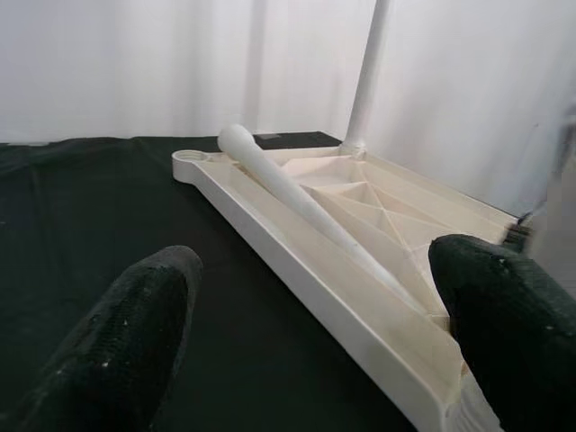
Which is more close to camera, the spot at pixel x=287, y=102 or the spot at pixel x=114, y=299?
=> The spot at pixel x=114, y=299
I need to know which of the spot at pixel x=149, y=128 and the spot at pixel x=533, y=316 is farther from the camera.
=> The spot at pixel x=149, y=128
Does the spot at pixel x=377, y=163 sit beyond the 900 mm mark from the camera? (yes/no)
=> No
